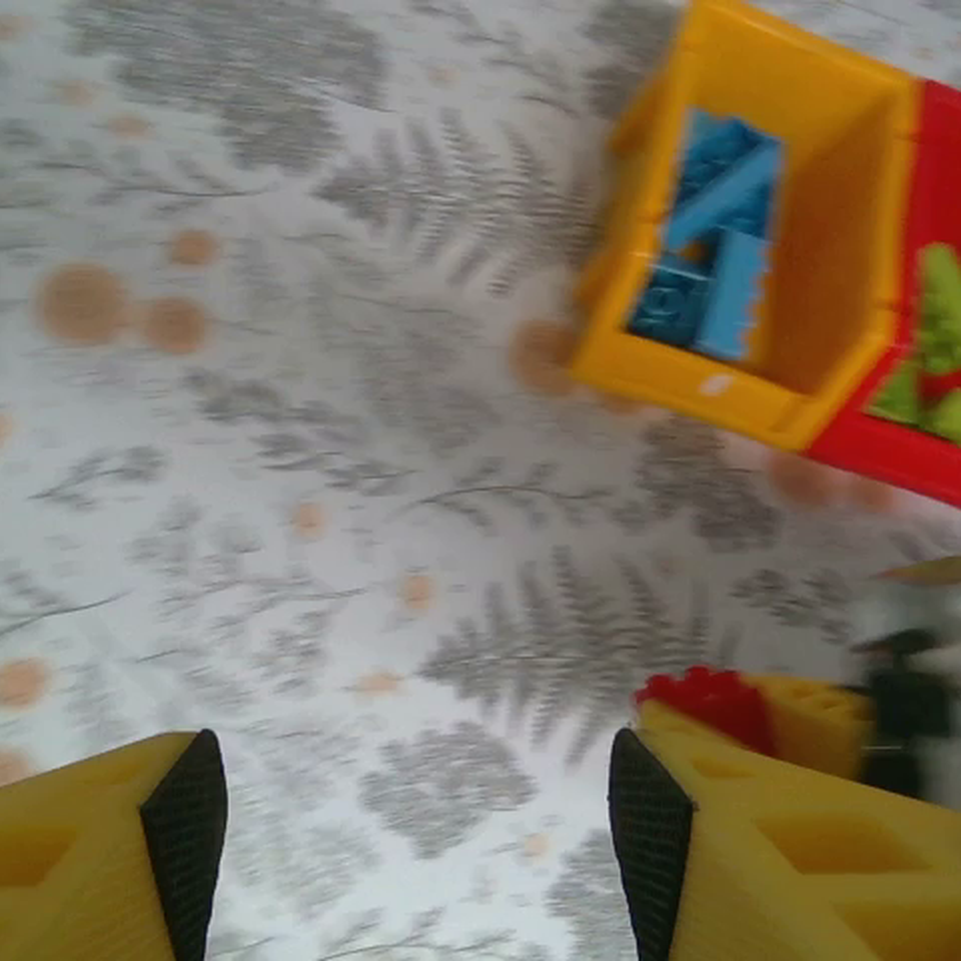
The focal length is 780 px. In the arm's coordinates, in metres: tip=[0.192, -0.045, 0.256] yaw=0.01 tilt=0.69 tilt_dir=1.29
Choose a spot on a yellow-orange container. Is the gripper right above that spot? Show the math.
Yellow-orange container: at (839, 109)
Going straight down, the gripper lands at: (284, 683)
Offset right in the image: about 0.262 m
Offset up in the image: about 0.267 m
Image right, in the arm's axes = (cos(yaw), sin(yaw)) = (cos(0.01), sin(0.01)) = (1.000, 0.010)
Image up, in the arm's axes = (-sin(yaw), cos(yaw)) = (-0.010, 1.000)
Move = offset right * image right + offset up * image up = 0.262 * (1.000, 0.010) + 0.267 * (-0.010, 1.000) = (0.259, 0.270) m
Target = tip + move = (0.192, -0.045) + (0.259, 0.270) = (0.451, 0.225) m
Length of the move = sqrt(0.259^2 + 0.270^2) = 0.374 m
Lined up (within 0.02 m)? 0.374 >= 0.02, so no
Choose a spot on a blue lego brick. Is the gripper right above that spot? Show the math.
Blue lego brick: at (741, 261)
Going straight down, the gripper lands at: (284, 683)
Offset right in the image: about 0.215 m
Offset up in the image: about 0.194 m
Image right, in the arm's axes = (cos(yaw), sin(yaw)) = (cos(0.01), sin(0.01)) = (1.000, 0.010)
Image up, in the arm's axes = (-sin(yaw), cos(yaw)) = (-0.010, 1.000)
Move = offset right * image right + offset up * image up = 0.215 * (1.000, 0.010) + 0.194 * (-0.010, 1.000) = (0.213, 0.196) m
Target = tip + move = (0.192, -0.045) + (0.213, 0.196) = (0.405, 0.151) m
Length of the move = sqrt(0.213^2 + 0.196^2) = 0.289 m
Lined up (within 0.02 m)? 0.289 >= 0.02, so no
